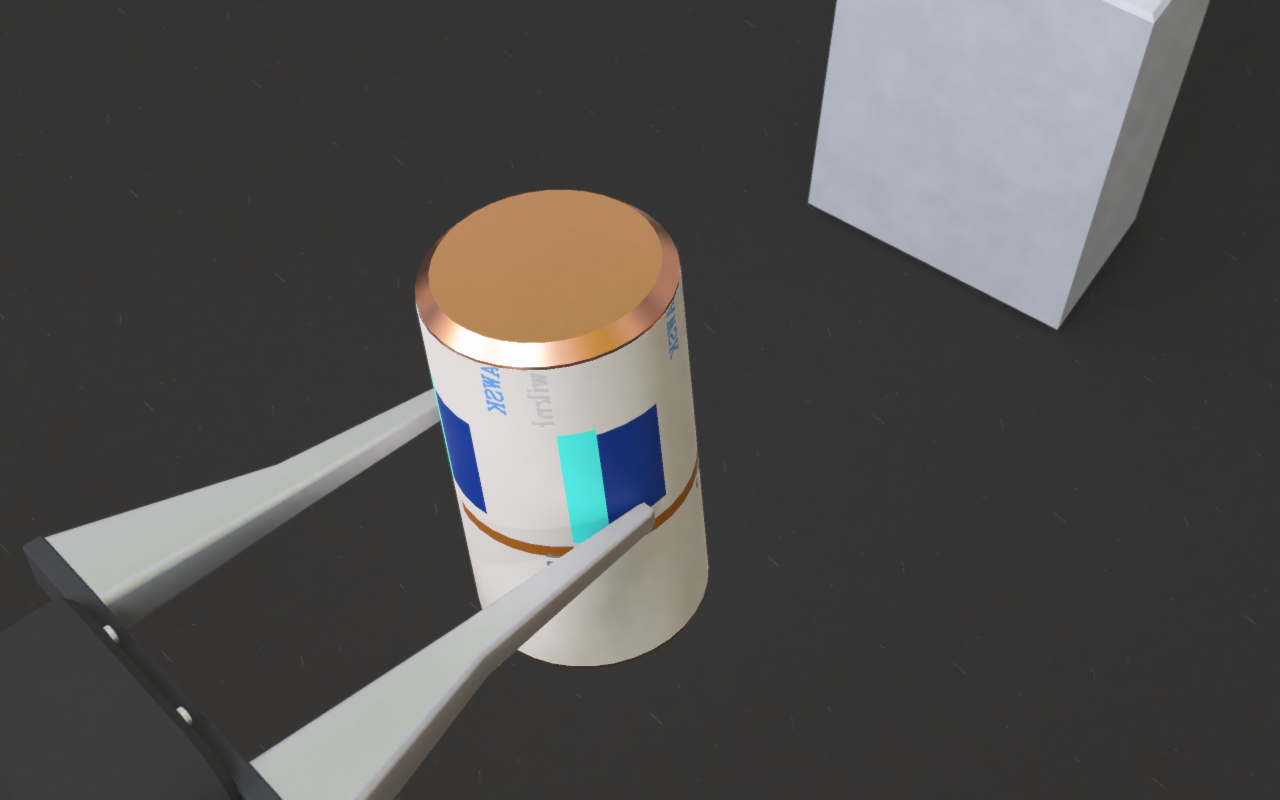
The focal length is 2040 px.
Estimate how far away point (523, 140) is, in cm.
177.5
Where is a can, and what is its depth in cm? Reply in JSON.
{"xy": [569, 411], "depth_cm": 49.3}
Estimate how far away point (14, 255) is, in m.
1.68
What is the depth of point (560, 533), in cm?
52.3
